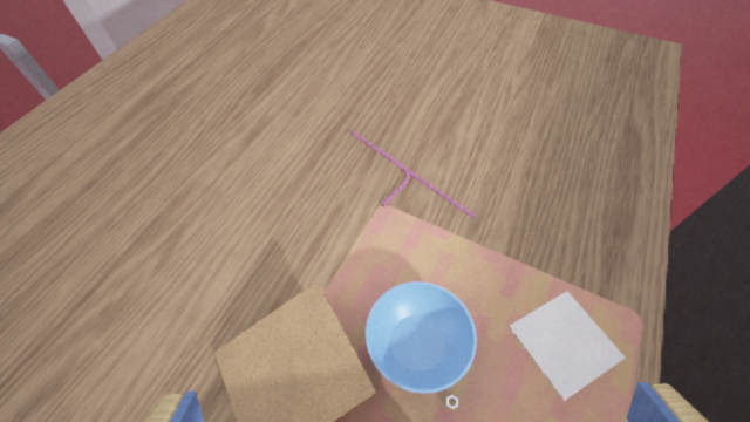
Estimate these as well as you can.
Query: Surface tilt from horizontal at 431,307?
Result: Roughly 45°.
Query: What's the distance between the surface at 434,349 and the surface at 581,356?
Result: Roughly 7 inches.
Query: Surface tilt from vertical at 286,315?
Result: Roughly 72°.
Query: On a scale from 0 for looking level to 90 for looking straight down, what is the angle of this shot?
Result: Roughly 56°.
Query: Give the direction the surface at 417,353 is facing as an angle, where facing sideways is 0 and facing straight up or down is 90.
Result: Roughly 90°.
